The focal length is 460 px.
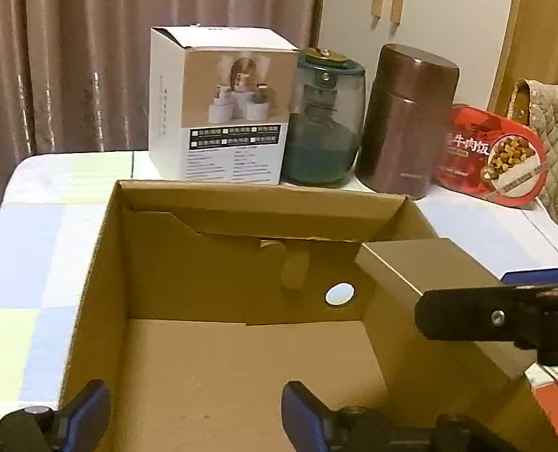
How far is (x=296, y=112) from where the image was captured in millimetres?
535

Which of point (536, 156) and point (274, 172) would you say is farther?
point (536, 156)

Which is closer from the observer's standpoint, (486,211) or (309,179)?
(309,179)

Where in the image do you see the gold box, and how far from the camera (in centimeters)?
(424, 264), 20.1 centimeters

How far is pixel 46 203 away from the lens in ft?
1.54

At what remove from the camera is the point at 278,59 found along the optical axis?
18.56 inches

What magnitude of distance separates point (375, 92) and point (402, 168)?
105 millimetres

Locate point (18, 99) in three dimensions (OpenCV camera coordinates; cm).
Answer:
(-77.6, -41.4, 120.1)

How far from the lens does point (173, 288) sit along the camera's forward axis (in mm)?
341

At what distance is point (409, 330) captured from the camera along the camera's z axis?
31.6 centimetres

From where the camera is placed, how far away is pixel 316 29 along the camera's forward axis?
137.6cm

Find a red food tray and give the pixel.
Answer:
(494,157)

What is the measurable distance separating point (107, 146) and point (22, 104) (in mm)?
311

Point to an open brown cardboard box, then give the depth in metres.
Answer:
[94, 282], 0.210 metres

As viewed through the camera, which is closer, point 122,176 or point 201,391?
point 201,391

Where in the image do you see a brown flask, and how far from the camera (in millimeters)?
(409, 121), 563 millimeters

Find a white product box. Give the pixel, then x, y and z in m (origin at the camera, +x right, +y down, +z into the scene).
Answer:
(222, 105), at (-0.056, -0.129, 0.472)

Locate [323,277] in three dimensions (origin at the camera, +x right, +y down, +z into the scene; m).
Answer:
(0.035, 0.040, 0.356)

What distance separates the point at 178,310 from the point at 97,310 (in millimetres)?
136

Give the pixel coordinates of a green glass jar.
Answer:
(326, 118)

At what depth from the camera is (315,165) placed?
0.58m

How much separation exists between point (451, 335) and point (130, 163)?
509 mm

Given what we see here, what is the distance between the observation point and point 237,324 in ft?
1.21
